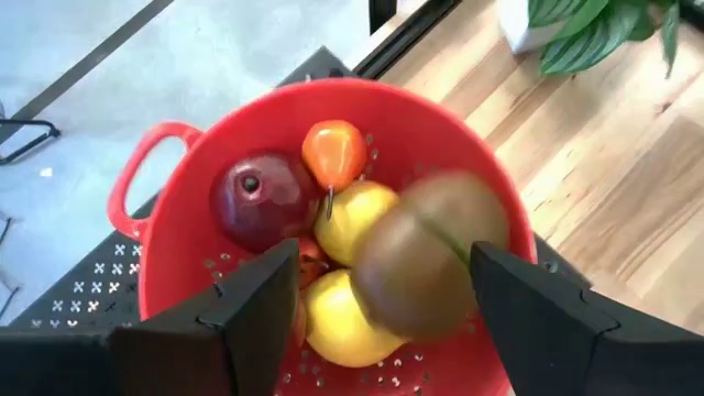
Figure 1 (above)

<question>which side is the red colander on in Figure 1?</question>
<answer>Left.</answer>
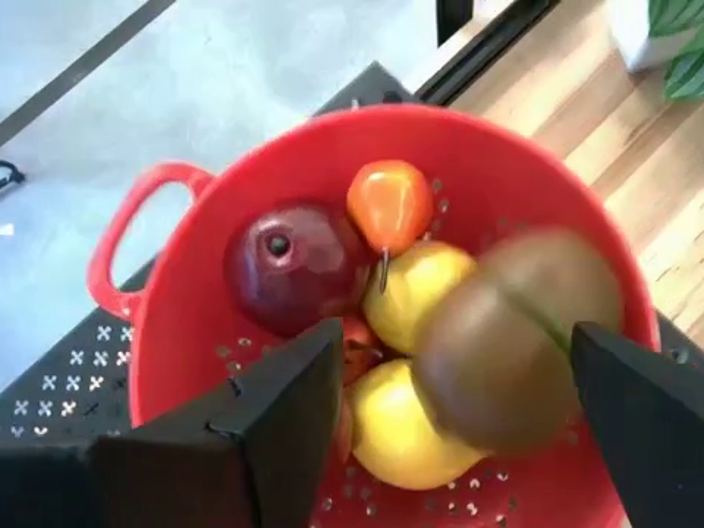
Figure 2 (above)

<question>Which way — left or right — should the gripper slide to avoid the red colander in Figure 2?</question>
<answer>Right.</answer>
